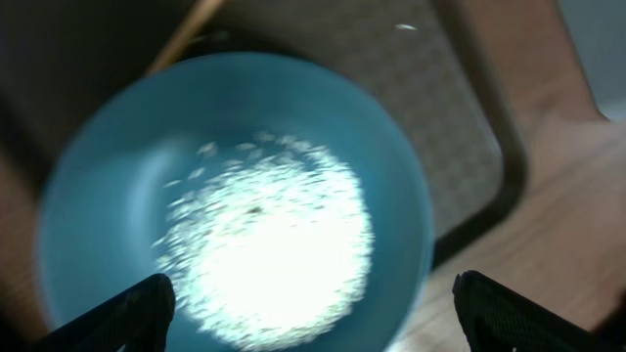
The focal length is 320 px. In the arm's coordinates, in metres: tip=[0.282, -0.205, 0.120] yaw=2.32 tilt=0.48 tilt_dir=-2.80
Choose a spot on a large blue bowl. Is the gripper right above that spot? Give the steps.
Large blue bowl: pixel (227, 96)
Spot straight below the gripper: (276, 222)
Gap right in the image: about -0.032 m
Gap up in the image: about 0.080 m
Image right, in the arm's axes = (cos(yaw), sin(yaw)) = (cos(2.32), sin(2.32)) = (-0.681, 0.732)
Image up, in the arm's axes = (-sin(yaw), cos(yaw)) = (-0.732, -0.681)
Move = gap right * image right + gap up * image up = -0.032 * (-0.681, 0.732) + 0.080 * (-0.732, -0.681) = (-0.037, -0.078) m
Target = tip + move = (0.282, -0.205) + (-0.037, -0.078) = (0.245, -0.283) m
Distance to move = sqrt((-0.037)^2 + (-0.078)^2) = 0.086 m
Lined up (within 0.02 m)? 0.086 >= 0.02, so no
